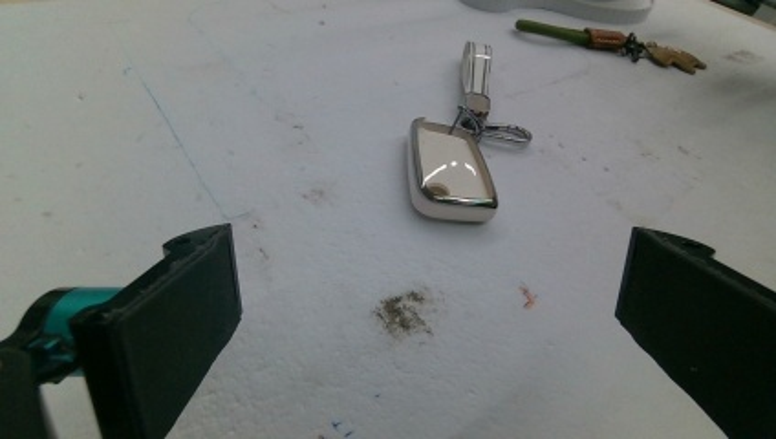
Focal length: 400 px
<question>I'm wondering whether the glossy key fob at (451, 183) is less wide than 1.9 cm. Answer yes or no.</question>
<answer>No.</answer>
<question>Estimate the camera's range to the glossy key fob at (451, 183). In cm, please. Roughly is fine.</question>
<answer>19 cm.</answer>
